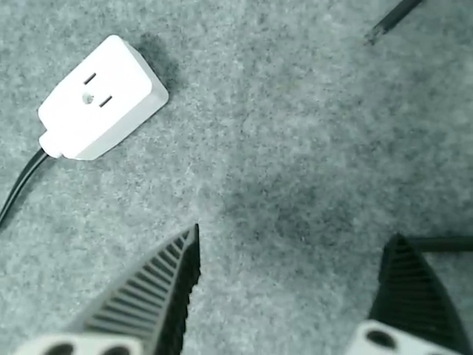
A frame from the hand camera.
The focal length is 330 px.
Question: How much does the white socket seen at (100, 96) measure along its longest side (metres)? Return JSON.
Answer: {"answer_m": 0.048}

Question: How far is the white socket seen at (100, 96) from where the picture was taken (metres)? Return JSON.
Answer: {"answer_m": 0.109}

